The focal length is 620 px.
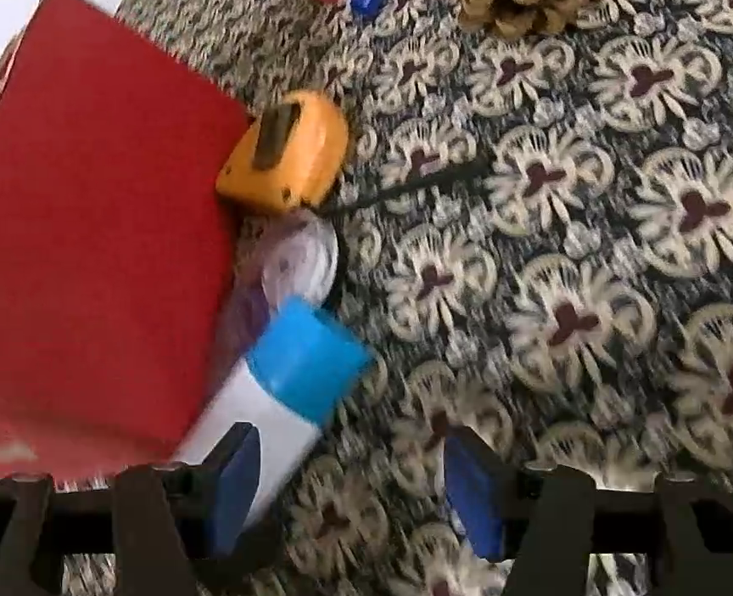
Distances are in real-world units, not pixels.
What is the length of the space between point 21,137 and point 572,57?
0.676 ft

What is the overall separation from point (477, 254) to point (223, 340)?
113mm

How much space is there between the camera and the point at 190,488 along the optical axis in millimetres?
96

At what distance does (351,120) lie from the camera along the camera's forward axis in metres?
0.271

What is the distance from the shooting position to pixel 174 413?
0.239 metres

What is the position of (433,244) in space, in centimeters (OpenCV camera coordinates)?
(2.3, -1.8, 21.5)

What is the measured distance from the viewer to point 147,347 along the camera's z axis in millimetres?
238

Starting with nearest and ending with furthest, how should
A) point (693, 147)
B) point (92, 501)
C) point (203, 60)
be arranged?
1. point (92, 501)
2. point (693, 147)
3. point (203, 60)

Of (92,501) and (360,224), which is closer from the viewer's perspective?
(92,501)

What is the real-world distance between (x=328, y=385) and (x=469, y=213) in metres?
0.074

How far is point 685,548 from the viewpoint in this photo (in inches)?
2.57

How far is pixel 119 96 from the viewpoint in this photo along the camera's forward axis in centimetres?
25.9

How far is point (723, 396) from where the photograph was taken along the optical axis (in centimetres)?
13.5

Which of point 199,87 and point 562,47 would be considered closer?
point 562,47

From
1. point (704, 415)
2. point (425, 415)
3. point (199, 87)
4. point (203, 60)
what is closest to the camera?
point (704, 415)

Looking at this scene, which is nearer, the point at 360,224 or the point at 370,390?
the point at 370,390

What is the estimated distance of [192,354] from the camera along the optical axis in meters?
0.254

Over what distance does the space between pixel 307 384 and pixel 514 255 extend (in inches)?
3.06

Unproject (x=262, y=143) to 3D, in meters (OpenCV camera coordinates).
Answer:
(-0.046, -0.068, 0.270)

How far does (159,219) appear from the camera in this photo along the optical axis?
0.261 m

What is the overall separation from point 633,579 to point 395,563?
0.242ft

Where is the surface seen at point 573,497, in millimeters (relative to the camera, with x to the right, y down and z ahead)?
(29, 28, 84)

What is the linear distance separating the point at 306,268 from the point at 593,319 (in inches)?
4.46
